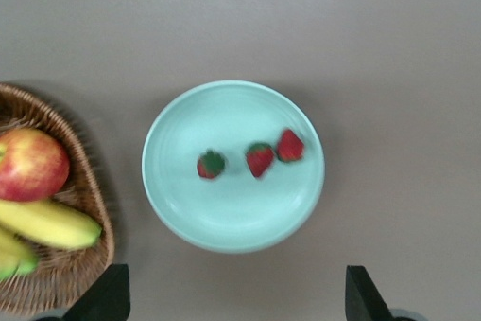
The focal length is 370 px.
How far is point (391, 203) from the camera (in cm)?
44.6
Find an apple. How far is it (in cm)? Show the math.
Position in the image: (24, 165)
Endpoints: (23, 128), (23, 202)
Span in pixels = 202 - 128 = 74 px
Actual span ≈ 7.1 cm
Depth = focal length * actual span / span in pixels = 370 * 7.1 / 74 = 35.5 cm
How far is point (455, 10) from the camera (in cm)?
38.6
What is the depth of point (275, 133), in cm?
41.0
